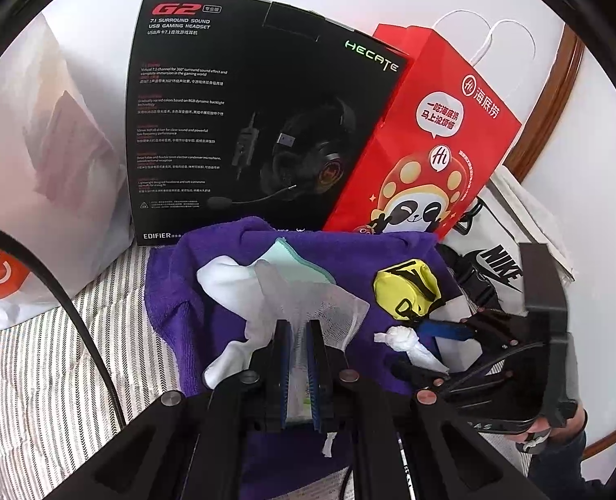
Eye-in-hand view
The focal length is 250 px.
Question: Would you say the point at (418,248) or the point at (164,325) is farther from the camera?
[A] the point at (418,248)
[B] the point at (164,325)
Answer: [A]

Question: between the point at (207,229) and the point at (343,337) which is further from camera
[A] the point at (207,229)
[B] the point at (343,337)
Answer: [A]

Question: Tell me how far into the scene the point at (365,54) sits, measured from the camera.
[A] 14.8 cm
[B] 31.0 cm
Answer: [A]

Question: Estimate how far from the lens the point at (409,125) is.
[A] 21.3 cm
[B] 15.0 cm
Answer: [A]

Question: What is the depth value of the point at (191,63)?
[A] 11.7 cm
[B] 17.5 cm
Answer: [A]

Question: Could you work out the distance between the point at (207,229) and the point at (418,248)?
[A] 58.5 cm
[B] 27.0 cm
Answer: [B]

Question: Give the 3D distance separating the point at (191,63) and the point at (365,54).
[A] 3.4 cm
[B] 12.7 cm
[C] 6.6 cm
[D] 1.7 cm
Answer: [B]

